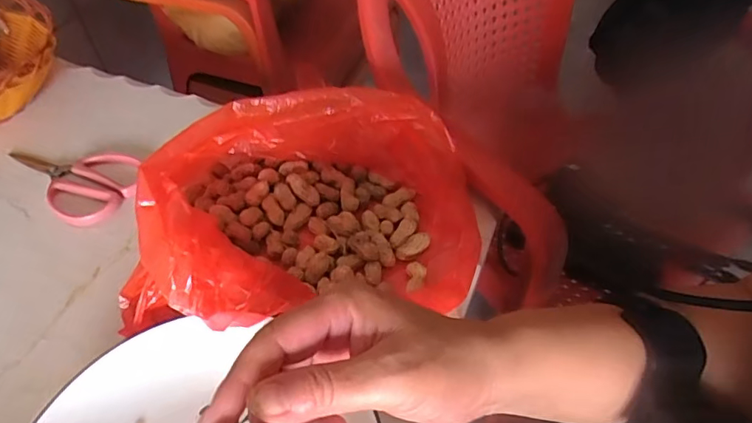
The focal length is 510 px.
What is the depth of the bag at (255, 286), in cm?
36.7
